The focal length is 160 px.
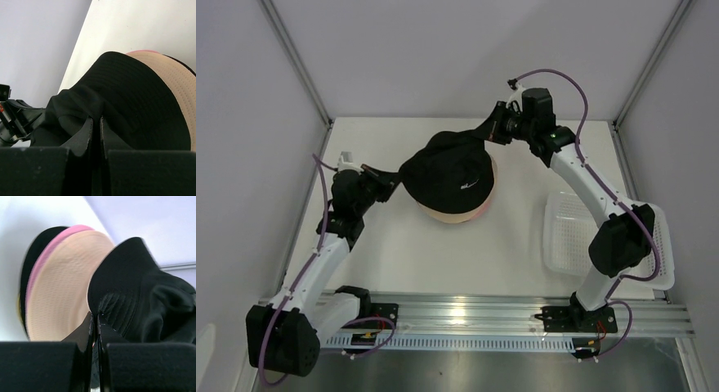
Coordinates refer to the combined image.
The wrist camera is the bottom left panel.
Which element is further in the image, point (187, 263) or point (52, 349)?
point (187, 263)

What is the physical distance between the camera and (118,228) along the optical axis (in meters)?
0.688

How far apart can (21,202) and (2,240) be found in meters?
0.094

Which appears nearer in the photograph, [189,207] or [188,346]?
[188,346]

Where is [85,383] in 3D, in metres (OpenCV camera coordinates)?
(-0.005, 0.038, 0.067)

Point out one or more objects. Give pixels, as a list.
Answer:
- black hat (32, 251)
- pink hat (52, 247)

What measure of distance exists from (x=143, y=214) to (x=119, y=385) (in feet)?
2.189

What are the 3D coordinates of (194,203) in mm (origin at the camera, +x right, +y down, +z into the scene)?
(320, -299, 527)

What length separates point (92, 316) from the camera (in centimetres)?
12.8

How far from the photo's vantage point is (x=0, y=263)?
0.272m

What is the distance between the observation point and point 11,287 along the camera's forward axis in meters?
0.290

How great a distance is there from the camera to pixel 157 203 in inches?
21.51

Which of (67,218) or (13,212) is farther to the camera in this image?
(67,218)

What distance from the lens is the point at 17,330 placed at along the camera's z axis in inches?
11.69

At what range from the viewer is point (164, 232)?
26.60 inches

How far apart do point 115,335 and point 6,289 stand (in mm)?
259

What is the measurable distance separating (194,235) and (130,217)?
292mm

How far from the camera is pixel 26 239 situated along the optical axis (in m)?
0.321
